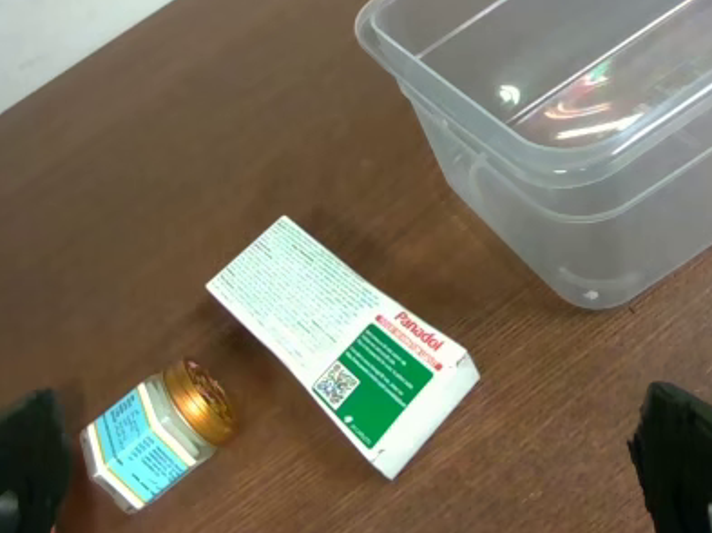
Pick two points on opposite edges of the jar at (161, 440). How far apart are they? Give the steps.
Real size ≈ 3.8 cm
Edge pixels: (127, 395), (186, 472)
Apparent size = √((186 − 127)² + (472 − 395)²) = 97 px
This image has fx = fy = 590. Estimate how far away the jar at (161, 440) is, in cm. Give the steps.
Distance from the camera = focal length × real size / apparent size = 590 × 3.8 / 97 = 23.1 cm
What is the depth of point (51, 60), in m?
0.562
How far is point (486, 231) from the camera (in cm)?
27.1
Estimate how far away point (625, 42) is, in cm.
31.6
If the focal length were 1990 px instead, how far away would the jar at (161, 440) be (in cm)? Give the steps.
Distance from the camera = focal length × real size / apparent size = 1990 × 3.8 / 97 = 78.0 cm
